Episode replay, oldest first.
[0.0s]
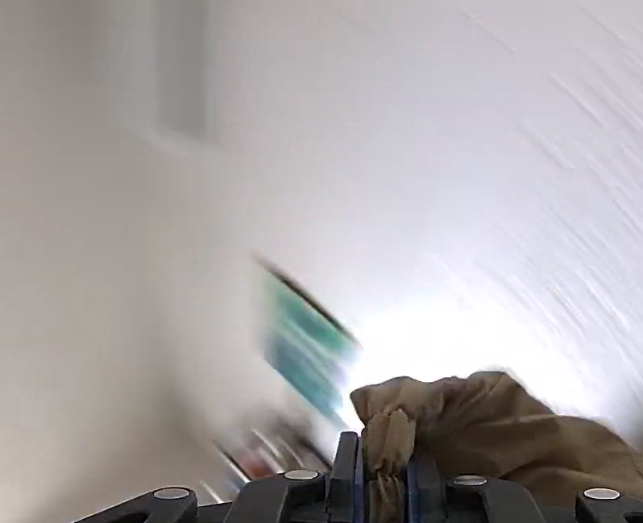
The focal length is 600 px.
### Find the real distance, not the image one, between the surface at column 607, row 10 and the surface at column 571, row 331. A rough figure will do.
0.6 meters

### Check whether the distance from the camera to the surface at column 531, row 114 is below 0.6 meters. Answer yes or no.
No

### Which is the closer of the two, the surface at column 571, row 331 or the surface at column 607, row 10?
The surface at column 607, row 10

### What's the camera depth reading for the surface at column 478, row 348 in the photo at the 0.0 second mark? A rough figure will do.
1.3 meters

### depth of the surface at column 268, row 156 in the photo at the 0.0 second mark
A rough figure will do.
1.5 meters

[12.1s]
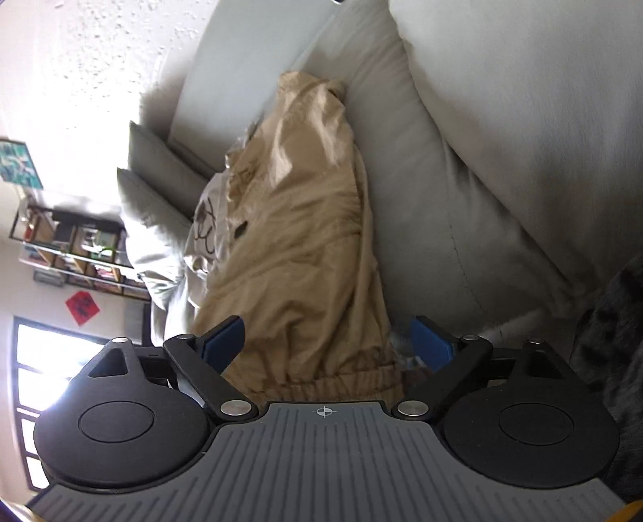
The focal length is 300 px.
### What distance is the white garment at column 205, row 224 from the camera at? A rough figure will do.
0.6 meters

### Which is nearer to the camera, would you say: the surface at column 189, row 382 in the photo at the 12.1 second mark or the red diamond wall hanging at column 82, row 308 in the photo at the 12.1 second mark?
The surface at column 189, row 382 in the photo at the 12.1 second mark

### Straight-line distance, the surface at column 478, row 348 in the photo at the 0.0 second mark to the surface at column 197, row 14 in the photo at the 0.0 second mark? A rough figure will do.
1.1 meters

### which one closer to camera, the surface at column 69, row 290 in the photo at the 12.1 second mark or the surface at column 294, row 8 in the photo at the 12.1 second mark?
The surface at column 294, row 8 in the photo at the 12.1 second mark

